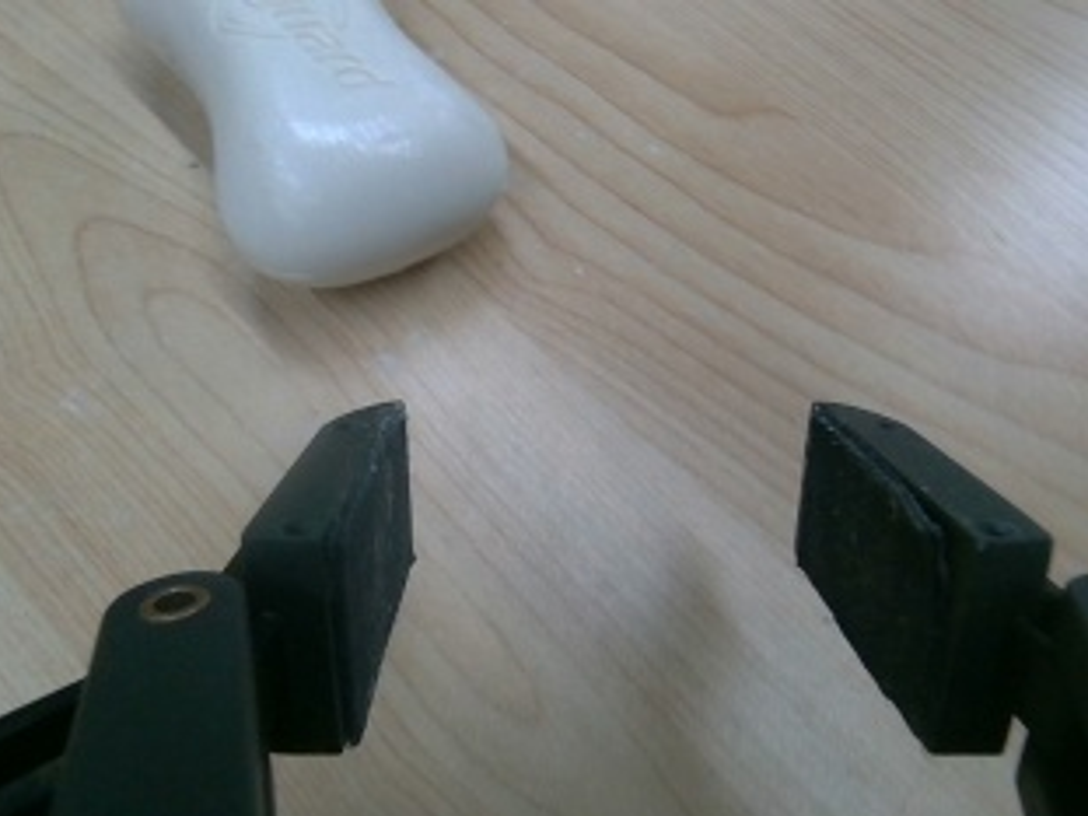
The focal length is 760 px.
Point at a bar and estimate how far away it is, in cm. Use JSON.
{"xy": [337, 131], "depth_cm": 12.4}
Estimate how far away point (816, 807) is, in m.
0.115
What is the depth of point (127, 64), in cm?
16.5
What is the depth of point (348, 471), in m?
0.079
